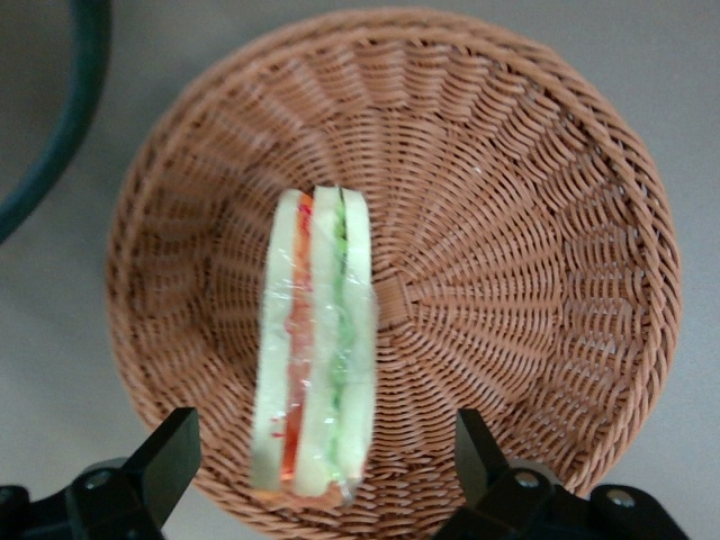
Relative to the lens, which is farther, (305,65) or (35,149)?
(35,149)

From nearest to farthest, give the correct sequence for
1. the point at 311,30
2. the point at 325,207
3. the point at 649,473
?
the point at 311,30 < the point at 325,207 < the point at 649,473

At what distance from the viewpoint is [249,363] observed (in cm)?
27.8

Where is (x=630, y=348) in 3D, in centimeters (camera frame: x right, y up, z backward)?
(13.8, -3.7, -22.4)

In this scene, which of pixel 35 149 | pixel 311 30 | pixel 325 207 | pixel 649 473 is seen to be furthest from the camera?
pixel 649 473

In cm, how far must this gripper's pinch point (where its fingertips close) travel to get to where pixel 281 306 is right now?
5.8

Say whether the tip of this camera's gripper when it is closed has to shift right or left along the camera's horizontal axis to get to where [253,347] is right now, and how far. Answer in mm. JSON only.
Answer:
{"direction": "left", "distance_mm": 56}

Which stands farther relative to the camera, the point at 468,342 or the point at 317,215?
the point at 468,342

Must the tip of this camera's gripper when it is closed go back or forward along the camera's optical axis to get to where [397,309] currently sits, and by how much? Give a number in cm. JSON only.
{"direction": "forward", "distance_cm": 9.7}

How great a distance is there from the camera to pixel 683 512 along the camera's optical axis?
0.971ft

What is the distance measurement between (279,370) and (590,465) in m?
0.17

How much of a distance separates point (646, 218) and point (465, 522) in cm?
18.2

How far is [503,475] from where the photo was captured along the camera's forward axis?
10.7cm

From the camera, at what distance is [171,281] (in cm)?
25.0

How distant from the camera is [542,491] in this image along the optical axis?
100 mm

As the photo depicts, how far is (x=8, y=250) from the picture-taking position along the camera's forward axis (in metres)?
0.28

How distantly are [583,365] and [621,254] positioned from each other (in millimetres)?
66

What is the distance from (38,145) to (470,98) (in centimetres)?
26.1

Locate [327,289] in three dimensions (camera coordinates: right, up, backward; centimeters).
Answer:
(-1.6, -0.6, -20.4)

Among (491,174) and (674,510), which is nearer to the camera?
(491,174)

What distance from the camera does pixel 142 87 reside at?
0.26 m

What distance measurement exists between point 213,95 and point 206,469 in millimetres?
204

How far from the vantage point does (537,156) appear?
232 mm

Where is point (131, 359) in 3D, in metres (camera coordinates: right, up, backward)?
(-0.125, -0.045, -0.234)

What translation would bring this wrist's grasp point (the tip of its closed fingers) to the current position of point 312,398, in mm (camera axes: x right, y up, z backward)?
(-8, 3, -13)

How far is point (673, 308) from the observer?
8.34 inches

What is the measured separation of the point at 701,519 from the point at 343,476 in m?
0.28
